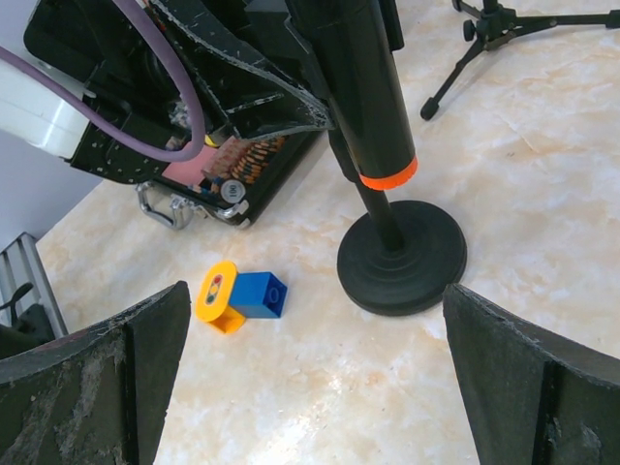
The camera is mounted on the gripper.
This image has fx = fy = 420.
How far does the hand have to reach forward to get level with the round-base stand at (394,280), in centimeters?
11.0 cm
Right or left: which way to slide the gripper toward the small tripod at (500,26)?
right
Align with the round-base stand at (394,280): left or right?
right
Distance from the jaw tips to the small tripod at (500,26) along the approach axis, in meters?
0.366 m
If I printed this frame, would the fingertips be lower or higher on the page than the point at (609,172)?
lower
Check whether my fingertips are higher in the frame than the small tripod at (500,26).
no
